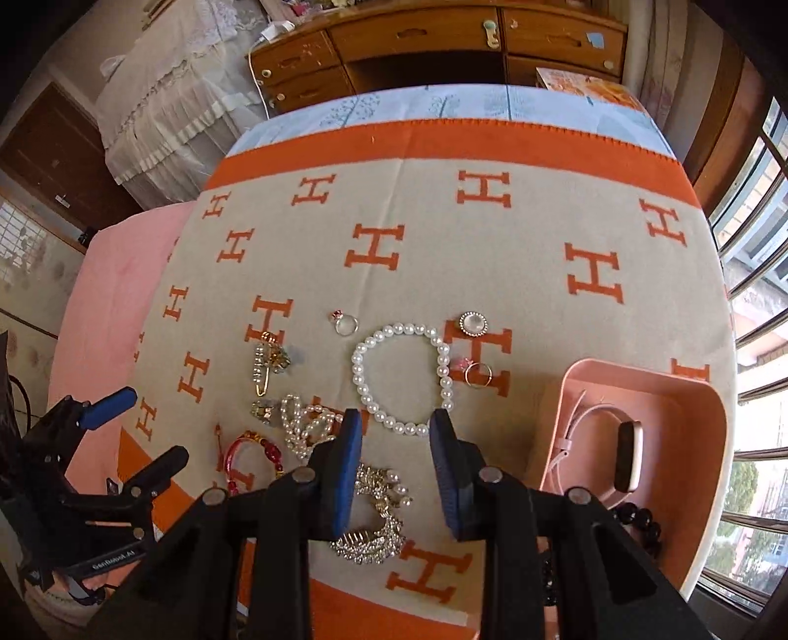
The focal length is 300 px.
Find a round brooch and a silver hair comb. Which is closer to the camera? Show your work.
Round brooch: pixel (473, 324), depth ~ 19.5 cm
Silver hair comb: pixel (376, 546), depth ~ 16.2 cm
Compare the depths: 16.2 < 19.5
Closer to the camera: silver hair comb
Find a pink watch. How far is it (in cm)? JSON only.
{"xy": [628, 453], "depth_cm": 12.7}
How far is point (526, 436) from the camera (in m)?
0.167
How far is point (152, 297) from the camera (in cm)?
32.6
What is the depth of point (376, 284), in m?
0.227
